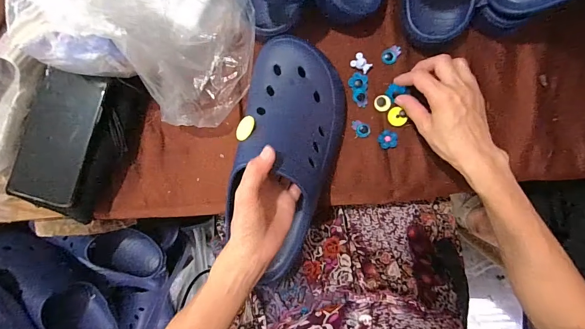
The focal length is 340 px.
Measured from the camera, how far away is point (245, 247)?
342mm

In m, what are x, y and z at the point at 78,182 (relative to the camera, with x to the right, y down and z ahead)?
(-0.262, 0.023, 0.413)

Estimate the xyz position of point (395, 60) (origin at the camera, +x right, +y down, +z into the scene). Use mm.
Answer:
(134, -136, 441)

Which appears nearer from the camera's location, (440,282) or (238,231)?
(238,231)

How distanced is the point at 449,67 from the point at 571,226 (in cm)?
47.5

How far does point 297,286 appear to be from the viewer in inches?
18.43

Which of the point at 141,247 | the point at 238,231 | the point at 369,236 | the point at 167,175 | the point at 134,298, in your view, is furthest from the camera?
the point at 134,298

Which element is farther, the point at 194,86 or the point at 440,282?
the point at 440,282

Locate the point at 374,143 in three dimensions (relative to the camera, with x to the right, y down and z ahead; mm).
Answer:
(109, -28, 449)

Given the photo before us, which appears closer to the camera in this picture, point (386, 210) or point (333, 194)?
point (333, 194)

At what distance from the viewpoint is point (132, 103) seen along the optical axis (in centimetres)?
44.7

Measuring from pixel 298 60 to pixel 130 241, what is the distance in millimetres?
544

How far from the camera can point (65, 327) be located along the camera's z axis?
0.627m

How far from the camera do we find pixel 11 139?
0.433 metres

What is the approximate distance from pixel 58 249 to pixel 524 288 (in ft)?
2.491

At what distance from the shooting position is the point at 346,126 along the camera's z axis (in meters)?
0.451

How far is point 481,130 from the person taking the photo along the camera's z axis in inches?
14.49

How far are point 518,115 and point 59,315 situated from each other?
81.6 centimetres

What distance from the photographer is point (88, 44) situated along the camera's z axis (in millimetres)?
314

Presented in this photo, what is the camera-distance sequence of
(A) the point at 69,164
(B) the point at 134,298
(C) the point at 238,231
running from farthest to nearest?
1. (B) the point at 134,298
2. (A) the point at 69,164
3. (C) the point at 238,231

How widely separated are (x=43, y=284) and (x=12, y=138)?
32.5cm

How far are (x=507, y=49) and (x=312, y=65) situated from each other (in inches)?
10.10

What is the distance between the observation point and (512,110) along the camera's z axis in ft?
1.449
